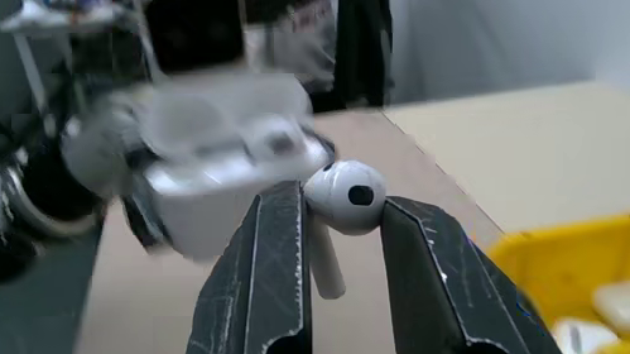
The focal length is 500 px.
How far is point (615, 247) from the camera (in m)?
0.354
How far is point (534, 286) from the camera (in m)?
0.350
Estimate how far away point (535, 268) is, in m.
0.345
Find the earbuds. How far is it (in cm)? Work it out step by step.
Location: (344, 195)
Edge pixels: (312, 178), (381, 212)
Apparent size = sqrt((381 - 312)^2 + (212 - 178)^2) = 77 px
Real size ≈ 1.5 cm
Depth = focal length * real size / apparent size = 500 * 1.5 / 77 = 9.7 cm
